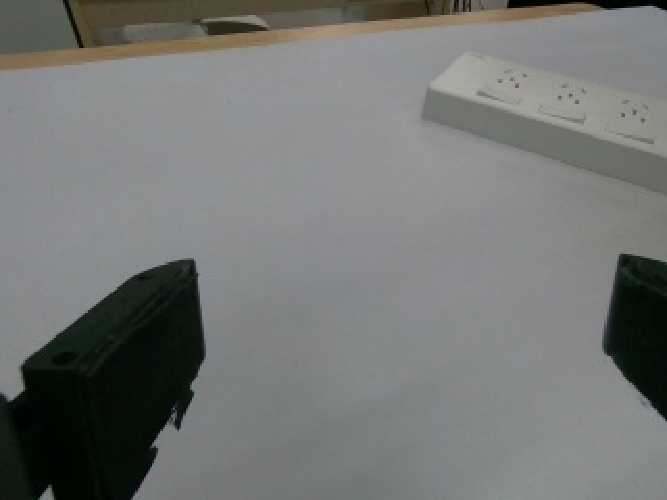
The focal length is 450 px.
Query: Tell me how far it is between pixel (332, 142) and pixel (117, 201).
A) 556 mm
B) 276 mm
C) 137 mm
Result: C) 137 mm
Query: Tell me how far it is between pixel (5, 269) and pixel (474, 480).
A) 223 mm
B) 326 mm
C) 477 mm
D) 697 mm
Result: A) 223 mm
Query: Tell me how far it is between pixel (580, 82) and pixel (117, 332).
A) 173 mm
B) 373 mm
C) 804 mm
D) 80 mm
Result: B) 373 mm
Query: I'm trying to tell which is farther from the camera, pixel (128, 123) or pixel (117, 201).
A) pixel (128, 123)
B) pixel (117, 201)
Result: A) pixel (128, 123)
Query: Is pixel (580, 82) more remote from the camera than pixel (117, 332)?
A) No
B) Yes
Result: B) Yes
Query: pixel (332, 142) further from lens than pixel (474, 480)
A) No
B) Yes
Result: B) Yes
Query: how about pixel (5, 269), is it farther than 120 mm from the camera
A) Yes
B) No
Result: A) Yes
